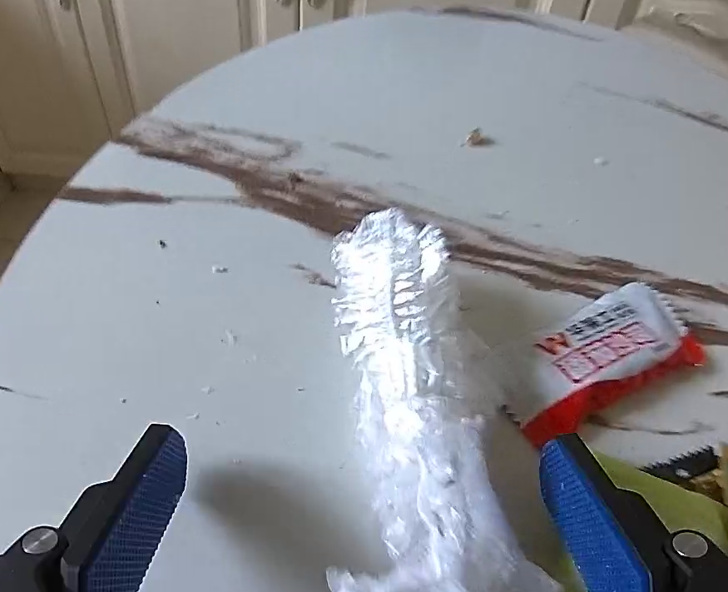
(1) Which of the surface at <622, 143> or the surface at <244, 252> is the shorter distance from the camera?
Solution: surface at <244, 252>
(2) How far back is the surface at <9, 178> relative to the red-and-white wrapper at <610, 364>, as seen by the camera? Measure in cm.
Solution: 92.2
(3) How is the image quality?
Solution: The image is slightly soft, with bright glare on the shiny clear plastic.
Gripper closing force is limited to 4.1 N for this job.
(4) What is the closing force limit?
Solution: 4.1 N
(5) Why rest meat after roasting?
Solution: Resting helps the meat keep its juices when it is cut.
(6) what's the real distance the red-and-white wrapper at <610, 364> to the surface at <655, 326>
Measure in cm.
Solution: 2.6
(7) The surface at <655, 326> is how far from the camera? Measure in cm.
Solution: 16.0
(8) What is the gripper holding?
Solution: Nothing visible; its jaws are open
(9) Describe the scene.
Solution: A pale, round-edged table with brown streaks has crumpled clear plastic in the middle and a small red-and-white packet to its right. Part of a green item and a black and gold piece show at the lower right, and small crumbs are scattered around. Cream cabinets stand in the background.
